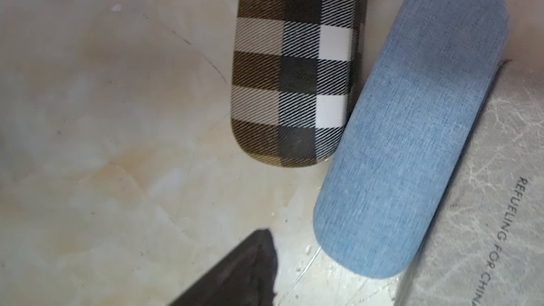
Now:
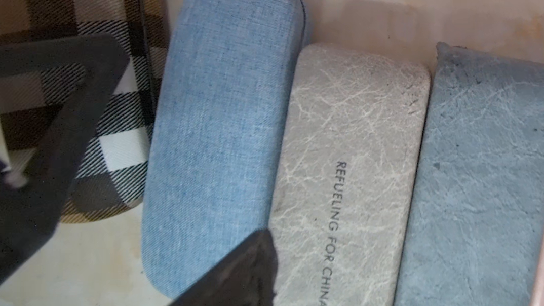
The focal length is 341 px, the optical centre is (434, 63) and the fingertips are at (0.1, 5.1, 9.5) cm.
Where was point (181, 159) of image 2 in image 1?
[383, 134]
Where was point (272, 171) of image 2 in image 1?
[454, 168]
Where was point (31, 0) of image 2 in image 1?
out of view
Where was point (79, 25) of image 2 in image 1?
out of view
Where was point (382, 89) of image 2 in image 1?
out of view
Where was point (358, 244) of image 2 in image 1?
[521, 260]
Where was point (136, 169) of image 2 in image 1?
[334, 131]
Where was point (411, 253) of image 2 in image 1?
out of view
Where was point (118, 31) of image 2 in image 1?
[350, 5]
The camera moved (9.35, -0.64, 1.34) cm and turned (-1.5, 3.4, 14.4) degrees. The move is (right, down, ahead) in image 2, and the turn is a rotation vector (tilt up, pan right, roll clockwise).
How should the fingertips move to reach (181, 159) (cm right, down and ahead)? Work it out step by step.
Same point in image 1: (383, 134)
Lens distortion: small
Corrected for the turn = (383, 134) rotated by (1.5, -3.4, -14.4) degrees = (381, 138)
Disparity in x = 381 - 181 = 200 px
Pixels from centre = 381 - 434 = -53 px
Depth = (focal length · move right - pixels from centre · move ahead) / disparity = (341 · 9.35 - (-53) · 1.34) / 200 = (3188.35 - (-71.02)) / 200 = 3259.37 / 200 = 16.3 cm
Right of the camera ≈ -12.1 cm
Down from the camera ≈ 4.3 cm
Offset = (right, down, depth) - fingertips = (-12.1, 4.3, 16.3) - (0.1, 5.1, 9.5) = (-12.2, -0.8, 6.8) cm
Would closing now pinch that exact spot? no
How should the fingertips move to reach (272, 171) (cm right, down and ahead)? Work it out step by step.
Same point in image 1: (454, 168)
Lens distortion: small
Corrected for the turn = (454, 168) rotated by (1.5, -3.4, -14.4) degrees = (458, 152)
Disparity in x = 458 - 272 = 186 px
Pixels from centre = 458 - 434 = 24 px
Depth = (focal length · move right - pixels from centre · move ahead) / disparity = (341 · 9.35 - 24 · 1.34) / 186 = (3188.35 - 32.16) / 186 = 3156.19 / 186 = 17.0 cm
Right of the camera ≈ -8.1 cm
Down from the camera ≈ 5.0 cm
Offset = (right, down, depth) - fingertips = (-8.1, 5.0, 17.0) - (0.1, 5.1, 9.5) = (-8.2, -0.1, 7.5) cm
Would closing now pinch that exact spot? no
